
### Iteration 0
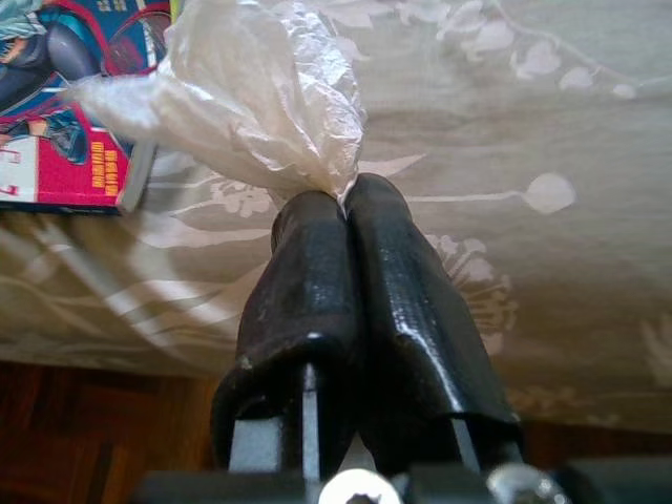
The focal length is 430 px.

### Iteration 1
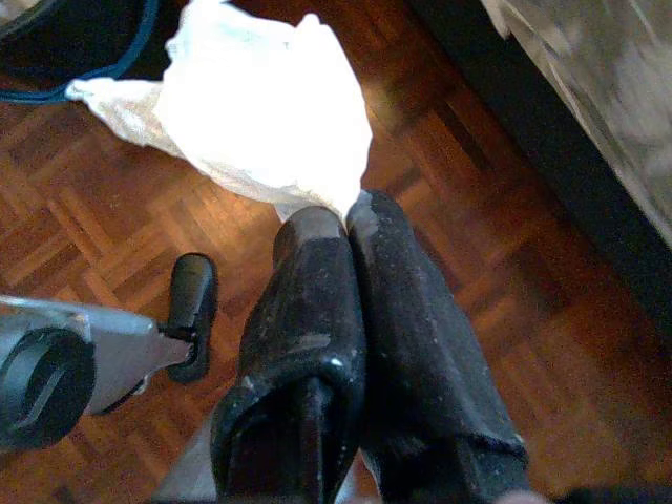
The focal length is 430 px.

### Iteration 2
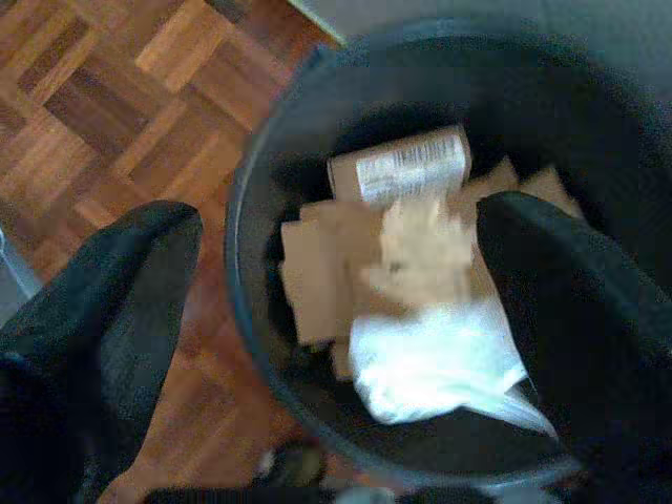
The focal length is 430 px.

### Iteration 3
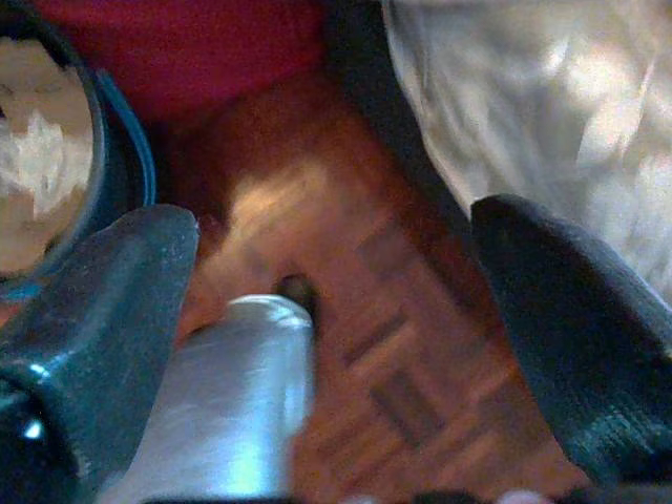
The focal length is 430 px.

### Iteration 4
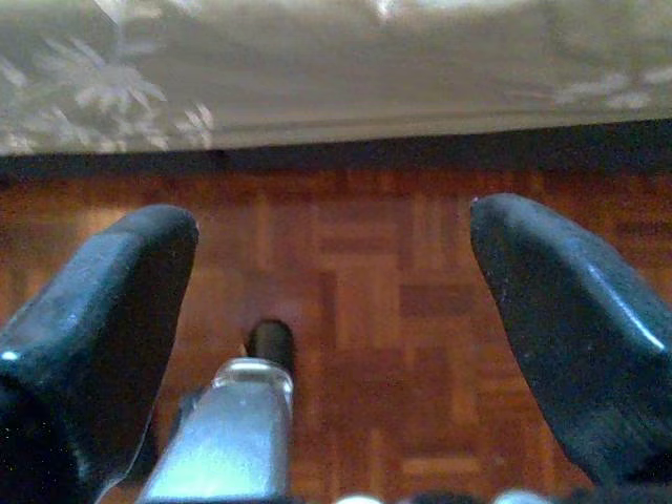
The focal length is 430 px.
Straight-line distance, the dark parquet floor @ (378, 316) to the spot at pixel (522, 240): twenty-five inches.
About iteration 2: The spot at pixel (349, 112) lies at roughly thirteen inches from the camera.
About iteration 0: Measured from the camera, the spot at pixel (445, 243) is eight inches away.
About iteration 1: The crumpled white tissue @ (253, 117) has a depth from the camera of four inches.
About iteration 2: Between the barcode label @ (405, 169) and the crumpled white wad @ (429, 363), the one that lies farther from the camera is the barcode label.
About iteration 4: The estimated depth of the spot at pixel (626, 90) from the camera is eighteen inches.
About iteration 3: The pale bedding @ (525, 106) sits twelve inches from the camera.
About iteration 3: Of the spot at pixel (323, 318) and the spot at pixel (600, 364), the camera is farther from the spot at pixel (323, 318).
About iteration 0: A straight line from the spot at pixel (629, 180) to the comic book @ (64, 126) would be twelve inches long.
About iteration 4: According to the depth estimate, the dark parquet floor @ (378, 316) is twenty-eight inches from the camera.
